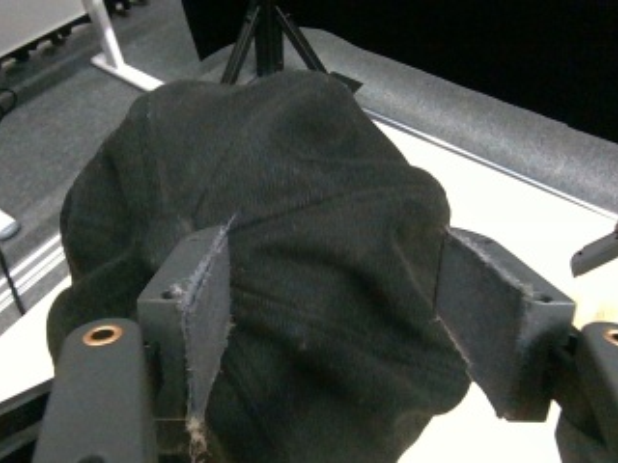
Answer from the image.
Q1. Pixel column 530, row 20 is how far from the camera? Tell me briefly.
A1. Estimated at 45.3 inches.

Q2. Taking pixel column 16, row 288 as the reference, how far behind it is pixel column 66, row 43 in depth? Tell me briefly.
A2. It's 27.8 inches deeper.

Q3. What's the z-distance of pixel column 282, row 326 from the camera? Tell me briefly.
A3. Approximately 5.3 inches.

